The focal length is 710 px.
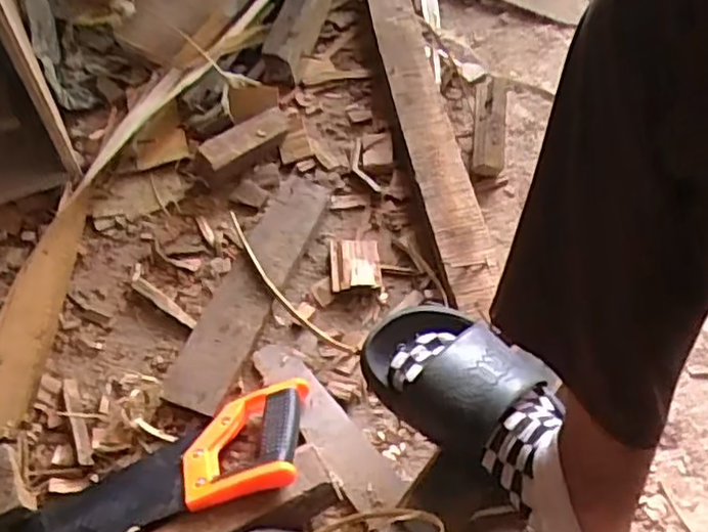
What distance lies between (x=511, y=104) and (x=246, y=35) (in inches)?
15.20

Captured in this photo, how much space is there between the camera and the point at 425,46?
1.04m

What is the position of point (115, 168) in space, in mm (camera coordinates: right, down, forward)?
(-322, -132, 956)

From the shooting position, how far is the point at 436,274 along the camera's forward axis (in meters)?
0.84

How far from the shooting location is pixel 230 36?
102.4cm

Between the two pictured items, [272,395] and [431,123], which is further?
[431,123]

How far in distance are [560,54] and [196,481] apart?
821mm

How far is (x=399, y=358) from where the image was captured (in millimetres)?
653

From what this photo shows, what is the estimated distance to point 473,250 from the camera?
812 millimetres

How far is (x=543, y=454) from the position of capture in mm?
564

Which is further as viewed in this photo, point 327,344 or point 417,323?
point 327,344

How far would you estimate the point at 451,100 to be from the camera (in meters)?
1.00

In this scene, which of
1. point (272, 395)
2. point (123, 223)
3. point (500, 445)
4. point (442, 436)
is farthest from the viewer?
point (123, 223)

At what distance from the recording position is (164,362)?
77.0 centimetres

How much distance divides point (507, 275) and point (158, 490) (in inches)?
15.22

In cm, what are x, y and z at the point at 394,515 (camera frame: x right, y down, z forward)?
(3.5, 21.3, 60.7)

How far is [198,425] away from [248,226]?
0.26 m

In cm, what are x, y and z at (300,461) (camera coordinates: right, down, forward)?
(-5.1, 18.6, 67.3)

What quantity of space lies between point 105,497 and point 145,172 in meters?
0.42

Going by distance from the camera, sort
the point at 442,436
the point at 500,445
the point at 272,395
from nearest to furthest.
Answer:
the point at 500,445, the point at 442,436, the point at 272,395

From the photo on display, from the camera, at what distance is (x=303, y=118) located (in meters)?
0.99

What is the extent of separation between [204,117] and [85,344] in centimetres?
35.6

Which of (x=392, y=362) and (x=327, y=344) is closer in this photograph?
(x=392, y=362)
